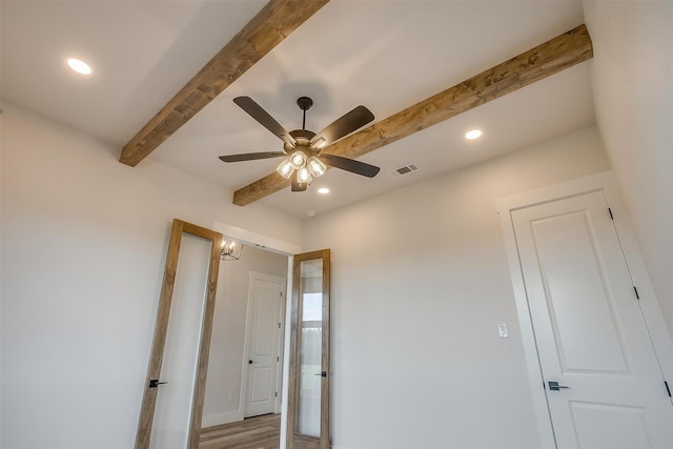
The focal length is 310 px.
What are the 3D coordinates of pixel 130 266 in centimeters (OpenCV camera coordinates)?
(-191, 39, 290)

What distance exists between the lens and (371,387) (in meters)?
3.52

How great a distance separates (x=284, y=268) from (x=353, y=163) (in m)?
4.96

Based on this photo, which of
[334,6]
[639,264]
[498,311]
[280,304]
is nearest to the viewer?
[334,6]

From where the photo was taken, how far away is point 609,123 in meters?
2.24

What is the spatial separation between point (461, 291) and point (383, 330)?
1004mm

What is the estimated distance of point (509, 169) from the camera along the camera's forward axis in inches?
125

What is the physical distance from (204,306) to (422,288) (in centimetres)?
235

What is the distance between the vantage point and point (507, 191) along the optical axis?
3148mm

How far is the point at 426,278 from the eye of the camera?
3.46 meters

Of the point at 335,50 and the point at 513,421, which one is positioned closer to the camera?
the point at 335,50

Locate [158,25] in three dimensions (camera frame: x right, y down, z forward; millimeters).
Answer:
(-1085, -1210, 1906)

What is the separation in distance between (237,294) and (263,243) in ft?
6.95

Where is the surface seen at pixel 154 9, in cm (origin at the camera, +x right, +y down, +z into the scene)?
(-106, -124, 182)

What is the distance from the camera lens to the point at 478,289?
10.2 ft

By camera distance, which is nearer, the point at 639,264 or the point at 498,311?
the point at 639,264

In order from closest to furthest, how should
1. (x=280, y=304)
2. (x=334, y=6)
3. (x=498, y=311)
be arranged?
(x=334, y=6), (x=498, y=311), (x=280, y=304)

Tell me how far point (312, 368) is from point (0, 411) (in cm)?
283

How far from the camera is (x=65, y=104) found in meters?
2.53

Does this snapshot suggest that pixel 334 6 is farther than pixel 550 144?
No

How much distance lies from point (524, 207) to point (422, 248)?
43.1 inches

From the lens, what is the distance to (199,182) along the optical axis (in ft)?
12.0

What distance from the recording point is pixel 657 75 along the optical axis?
120 centimetres
